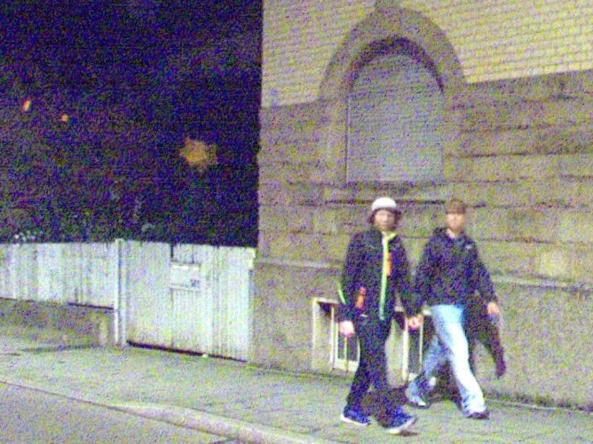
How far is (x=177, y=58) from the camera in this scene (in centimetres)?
4167

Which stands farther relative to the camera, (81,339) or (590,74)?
(81,339)

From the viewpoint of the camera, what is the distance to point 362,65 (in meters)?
9.78

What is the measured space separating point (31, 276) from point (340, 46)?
8.53 meters

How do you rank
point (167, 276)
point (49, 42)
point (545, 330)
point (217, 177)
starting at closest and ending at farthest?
point (545, 330) < point (167, 276) < point (217, 177) < point (49, 42)

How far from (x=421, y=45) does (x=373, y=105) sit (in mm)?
913

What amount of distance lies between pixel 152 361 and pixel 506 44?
654 cm

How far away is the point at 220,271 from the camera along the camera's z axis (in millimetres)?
11785

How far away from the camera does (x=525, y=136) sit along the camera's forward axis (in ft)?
25.2

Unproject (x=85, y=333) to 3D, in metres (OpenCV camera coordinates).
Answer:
(-3.07, 1.65, 14.37)

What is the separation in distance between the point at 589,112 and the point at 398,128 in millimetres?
2656

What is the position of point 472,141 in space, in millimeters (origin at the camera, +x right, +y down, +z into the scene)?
(1644, -744, 8191)

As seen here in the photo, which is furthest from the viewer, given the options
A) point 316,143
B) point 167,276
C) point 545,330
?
point 167,276

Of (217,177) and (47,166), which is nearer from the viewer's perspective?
(47,166)

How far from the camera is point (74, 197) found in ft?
60.7

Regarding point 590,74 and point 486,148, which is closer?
point 590,74

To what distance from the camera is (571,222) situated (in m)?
7.25

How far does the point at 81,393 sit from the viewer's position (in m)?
9.70

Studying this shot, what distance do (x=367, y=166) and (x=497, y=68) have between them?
2214 mm

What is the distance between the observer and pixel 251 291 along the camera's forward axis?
1115 centimetres

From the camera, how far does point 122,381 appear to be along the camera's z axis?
422 inches

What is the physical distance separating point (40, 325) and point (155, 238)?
7.37 feet

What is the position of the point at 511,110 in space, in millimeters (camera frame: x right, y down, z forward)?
(1920, -986, 7788)
